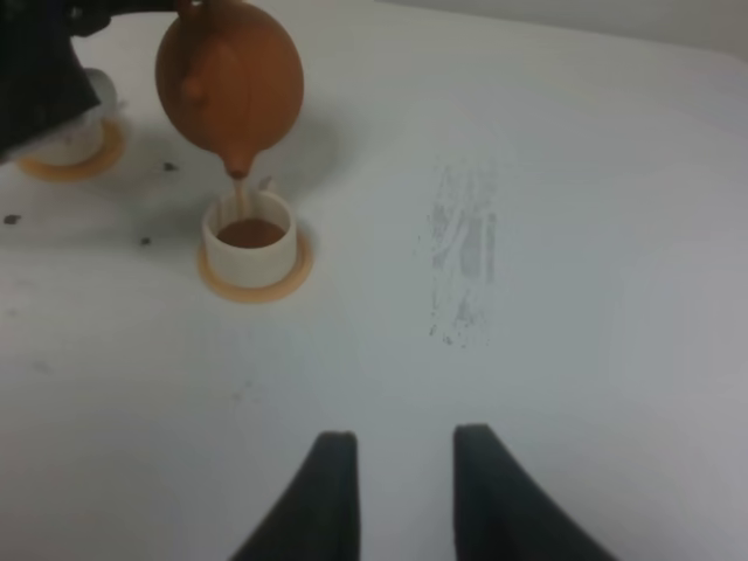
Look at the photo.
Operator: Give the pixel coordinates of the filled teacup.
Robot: (247, 237)
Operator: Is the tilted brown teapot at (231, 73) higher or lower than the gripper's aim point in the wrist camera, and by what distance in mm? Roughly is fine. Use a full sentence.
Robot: Seen from the wrist camera, the tilted brown teapot at (231, 73) sits off the gripper axis vertically, at 32 mm up.
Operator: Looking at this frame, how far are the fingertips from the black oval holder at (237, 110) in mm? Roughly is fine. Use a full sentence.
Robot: There isn't a black oval holder in this view.
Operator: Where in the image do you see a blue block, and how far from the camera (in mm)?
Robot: No blue block in view, so I can't say.
